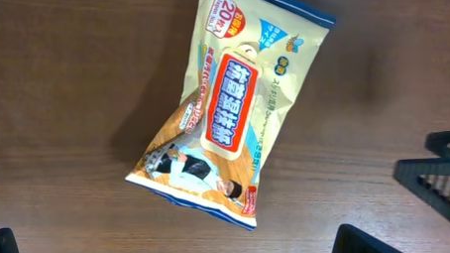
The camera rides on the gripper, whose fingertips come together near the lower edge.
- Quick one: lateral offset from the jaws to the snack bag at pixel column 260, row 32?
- 7.6 centimeters to the right
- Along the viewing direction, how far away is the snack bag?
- approx. 30.2 centimeters
